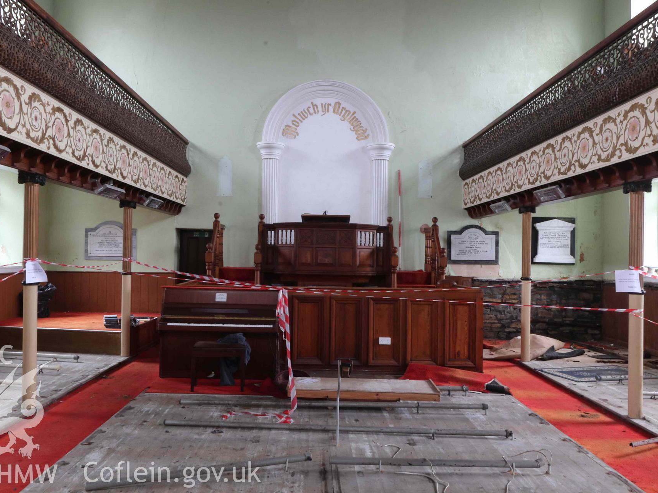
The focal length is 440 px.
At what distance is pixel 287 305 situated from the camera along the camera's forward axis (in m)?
5.49

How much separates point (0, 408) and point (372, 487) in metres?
3.82

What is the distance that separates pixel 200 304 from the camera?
19.2ft

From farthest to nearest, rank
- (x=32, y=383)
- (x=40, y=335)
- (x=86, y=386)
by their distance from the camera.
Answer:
(x=40, y=335), (x=86, y=386), (x=32, y=383)

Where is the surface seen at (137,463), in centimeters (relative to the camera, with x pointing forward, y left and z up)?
(337, 150, -170)

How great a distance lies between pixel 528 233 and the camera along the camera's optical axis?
7238 millimetres

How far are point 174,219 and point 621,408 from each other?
8.22 metres

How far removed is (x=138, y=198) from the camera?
7.18 m

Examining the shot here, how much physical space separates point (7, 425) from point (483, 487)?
4.21 meters

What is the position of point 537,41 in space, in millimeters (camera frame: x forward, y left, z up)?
(9793, -4562, 4507)

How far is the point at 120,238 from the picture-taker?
907 cm

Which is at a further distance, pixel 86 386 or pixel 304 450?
pixel 86 386

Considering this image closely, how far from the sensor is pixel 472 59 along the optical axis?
9.72m

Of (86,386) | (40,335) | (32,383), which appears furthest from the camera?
(40,335)

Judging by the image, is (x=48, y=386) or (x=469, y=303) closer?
(x=48, y=386)

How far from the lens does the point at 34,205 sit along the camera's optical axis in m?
4.69

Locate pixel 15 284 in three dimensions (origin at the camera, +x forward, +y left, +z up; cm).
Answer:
(789, 578, -69)

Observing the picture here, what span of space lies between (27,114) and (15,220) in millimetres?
5068

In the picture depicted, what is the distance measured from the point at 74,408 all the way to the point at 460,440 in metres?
4.00

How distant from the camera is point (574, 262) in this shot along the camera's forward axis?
9.47 meters

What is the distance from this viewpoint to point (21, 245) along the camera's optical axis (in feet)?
27.7

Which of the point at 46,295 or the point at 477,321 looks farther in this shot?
the point at 46,295

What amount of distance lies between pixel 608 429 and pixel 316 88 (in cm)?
793
